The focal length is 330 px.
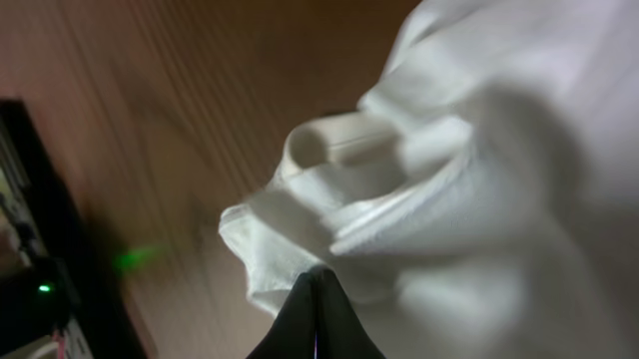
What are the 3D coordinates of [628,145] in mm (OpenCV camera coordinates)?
(81, -9, 83)

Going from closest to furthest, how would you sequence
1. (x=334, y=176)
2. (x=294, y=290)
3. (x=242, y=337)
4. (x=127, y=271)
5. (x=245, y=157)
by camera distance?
(x=294, y=290) → (x=334, y=176) → (x=245, y=157) → (x=242, y=337) → (x=127, y=271)

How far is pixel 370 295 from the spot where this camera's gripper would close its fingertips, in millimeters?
26

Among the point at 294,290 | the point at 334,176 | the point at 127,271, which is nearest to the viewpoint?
the point at 294,290

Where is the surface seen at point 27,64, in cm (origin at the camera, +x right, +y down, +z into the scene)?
(-26.7, -10.5, 29.7)

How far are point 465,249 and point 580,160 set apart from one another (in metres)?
0.040

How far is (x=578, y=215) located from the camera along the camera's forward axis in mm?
91

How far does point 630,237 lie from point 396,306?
2.71 inches

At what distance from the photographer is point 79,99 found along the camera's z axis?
25.4cm

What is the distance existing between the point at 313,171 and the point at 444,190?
45mm

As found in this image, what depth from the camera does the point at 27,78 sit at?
0.993 feet

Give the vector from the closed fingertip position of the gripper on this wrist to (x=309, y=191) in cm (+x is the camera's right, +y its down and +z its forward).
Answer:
(-0.3, -3.0, 2.4)

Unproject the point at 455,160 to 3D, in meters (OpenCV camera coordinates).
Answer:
(0.041, -0.005, 0.095)

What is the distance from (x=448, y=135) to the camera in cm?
9.9

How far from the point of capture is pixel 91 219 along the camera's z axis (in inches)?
11.10

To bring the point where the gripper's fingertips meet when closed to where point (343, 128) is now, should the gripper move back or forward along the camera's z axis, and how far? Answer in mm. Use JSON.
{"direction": "forward", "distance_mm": 28}

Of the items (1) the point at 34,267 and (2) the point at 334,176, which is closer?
(2) the point at 334,176

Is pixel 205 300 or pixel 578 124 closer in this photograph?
pixel 578 124

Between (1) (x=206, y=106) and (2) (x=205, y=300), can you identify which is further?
(2) (x=205, y=300)

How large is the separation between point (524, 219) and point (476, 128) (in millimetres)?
31

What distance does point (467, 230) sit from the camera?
3.90 inches

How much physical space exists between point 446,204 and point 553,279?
0.038 m

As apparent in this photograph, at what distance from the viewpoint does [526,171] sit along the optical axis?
92 mm

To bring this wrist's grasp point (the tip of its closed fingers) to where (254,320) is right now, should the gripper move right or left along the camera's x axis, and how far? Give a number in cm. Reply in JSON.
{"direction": "left", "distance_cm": 3.6}

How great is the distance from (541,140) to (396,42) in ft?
0.186

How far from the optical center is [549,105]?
0.090 meters

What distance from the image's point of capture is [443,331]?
11.1 centimetres
